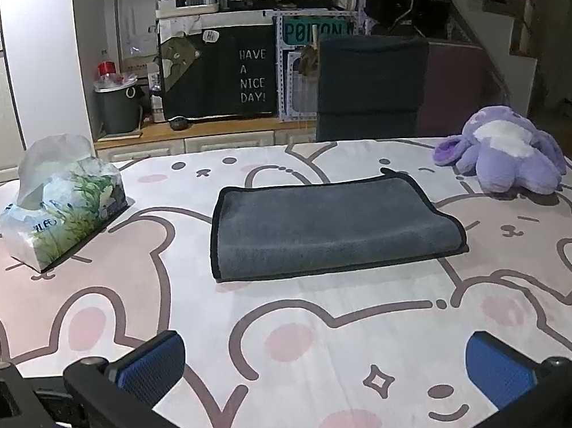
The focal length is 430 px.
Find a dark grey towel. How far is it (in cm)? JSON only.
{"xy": [334, 226], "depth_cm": 52.8}
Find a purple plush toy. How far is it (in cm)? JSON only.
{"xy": [507, 150], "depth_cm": 61.8}
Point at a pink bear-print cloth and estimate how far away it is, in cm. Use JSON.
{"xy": [327, 332], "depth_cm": 39.8}
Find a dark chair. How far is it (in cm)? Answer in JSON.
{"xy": [372, 87], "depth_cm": 132.9}
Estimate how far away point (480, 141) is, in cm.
69.3
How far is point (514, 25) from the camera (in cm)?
210.2
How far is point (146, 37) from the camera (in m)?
2.162
